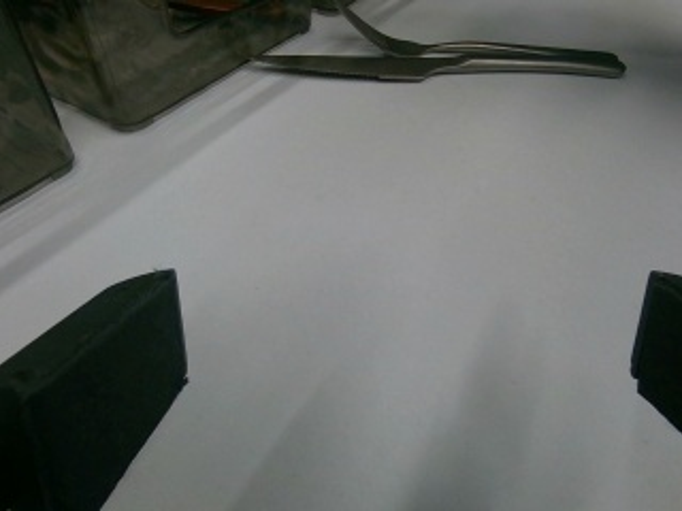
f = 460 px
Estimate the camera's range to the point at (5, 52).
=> 15.6 centimetres
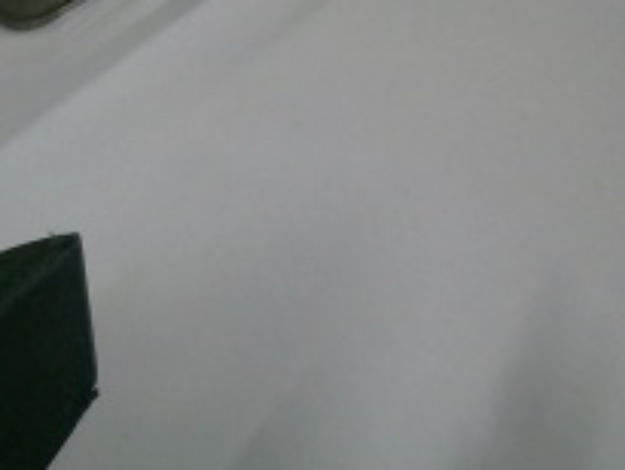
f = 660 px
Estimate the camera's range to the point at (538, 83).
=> 21.1 centimetres
